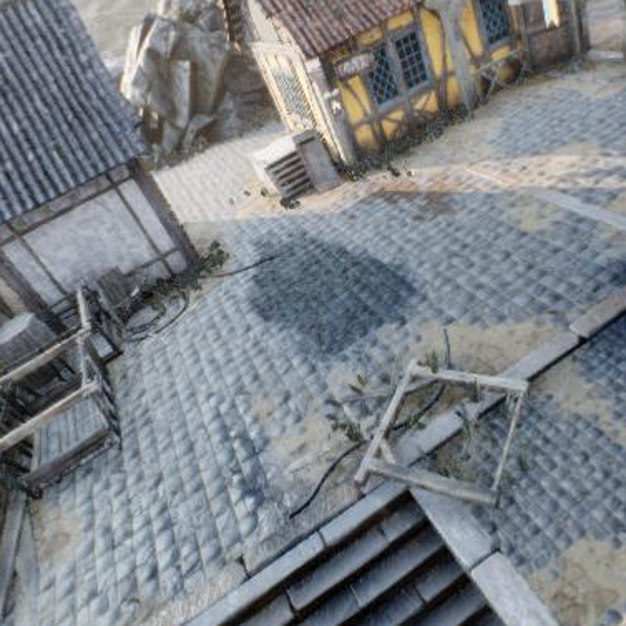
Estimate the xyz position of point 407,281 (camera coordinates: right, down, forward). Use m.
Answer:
(1.55, -0.55, 8.59)

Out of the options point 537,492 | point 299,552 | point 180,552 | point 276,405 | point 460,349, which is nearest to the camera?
point 537,492

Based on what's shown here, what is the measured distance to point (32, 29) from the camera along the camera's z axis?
953 cm

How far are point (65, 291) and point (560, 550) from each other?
32.0 feet

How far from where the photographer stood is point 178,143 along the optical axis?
1920 cm

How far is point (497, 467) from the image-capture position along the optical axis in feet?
18.9

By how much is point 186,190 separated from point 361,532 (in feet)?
41.4

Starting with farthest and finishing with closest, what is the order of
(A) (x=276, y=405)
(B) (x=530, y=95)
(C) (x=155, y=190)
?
(B) (x=530, y=95)
(C) (x=155, y=190)
(A) (x=276, y=405)

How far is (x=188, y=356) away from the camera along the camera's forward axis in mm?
9412

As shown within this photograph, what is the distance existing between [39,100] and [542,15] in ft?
37.0

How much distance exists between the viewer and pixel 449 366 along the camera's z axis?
6897 millimetres

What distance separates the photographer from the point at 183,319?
34.1 feet

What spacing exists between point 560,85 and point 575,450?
9.78 meters

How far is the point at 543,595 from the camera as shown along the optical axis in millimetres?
4773

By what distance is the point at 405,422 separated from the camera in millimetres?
6531

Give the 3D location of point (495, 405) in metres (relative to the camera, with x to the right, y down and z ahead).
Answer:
(2.13, 1.04, 6.26)

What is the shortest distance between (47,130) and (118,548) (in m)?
6.97

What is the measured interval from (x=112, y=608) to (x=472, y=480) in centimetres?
419

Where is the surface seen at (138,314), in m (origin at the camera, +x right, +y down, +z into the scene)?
(-3.59, -0.03, 11.20)

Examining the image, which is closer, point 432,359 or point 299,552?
point 299,552

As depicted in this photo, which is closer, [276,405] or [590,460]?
[590,460]

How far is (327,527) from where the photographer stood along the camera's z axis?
598 centimetres

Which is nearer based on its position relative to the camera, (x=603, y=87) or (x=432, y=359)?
(x=432, y=359)
